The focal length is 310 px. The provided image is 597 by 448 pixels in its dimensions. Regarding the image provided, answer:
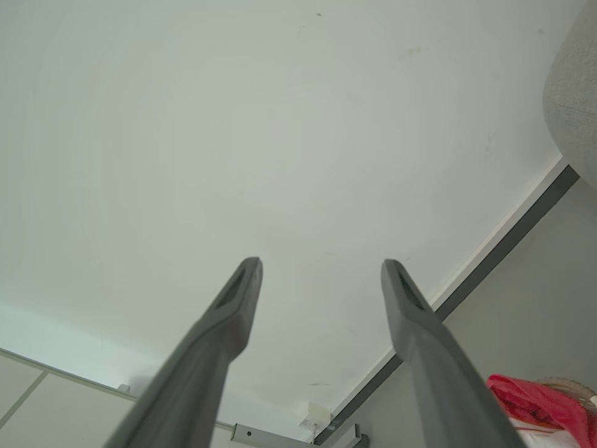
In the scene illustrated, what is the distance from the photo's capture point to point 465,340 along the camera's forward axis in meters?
0.670

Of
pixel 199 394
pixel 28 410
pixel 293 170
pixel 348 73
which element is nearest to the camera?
pixel 199 394

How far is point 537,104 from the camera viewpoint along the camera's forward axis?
0.522 m

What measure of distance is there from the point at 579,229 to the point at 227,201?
0.712 m

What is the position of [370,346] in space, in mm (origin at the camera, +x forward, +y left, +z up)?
(843, -209, -358)

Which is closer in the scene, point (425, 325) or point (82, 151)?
point (425, 325)

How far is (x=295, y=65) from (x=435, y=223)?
0.425 meters

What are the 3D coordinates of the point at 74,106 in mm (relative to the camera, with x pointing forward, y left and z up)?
(624, 433, 226)

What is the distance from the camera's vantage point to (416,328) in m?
0.073

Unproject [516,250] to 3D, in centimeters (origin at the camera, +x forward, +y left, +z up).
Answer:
(64.3, -49.8, -5.9)

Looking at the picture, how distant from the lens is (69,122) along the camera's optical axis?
0.640m

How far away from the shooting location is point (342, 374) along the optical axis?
3.000ft

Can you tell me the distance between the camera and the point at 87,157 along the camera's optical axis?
671 mm

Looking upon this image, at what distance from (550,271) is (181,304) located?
34.63 inches

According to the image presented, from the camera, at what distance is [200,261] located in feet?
2.504

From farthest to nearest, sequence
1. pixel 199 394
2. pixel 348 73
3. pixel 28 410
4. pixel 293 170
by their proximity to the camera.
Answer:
1. pixel 28 410
2. pixel 293 170
3. pixel 348 73
4. pixel 199 394

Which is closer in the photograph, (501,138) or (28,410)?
(501,138)

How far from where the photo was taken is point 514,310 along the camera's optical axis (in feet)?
1.908

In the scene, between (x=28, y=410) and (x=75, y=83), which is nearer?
(x=75, y=83)

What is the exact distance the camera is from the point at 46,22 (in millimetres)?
559

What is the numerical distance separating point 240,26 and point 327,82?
0.547ft

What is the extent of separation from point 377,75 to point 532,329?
559 millimetres

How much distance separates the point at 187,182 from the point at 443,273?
0.626 metres
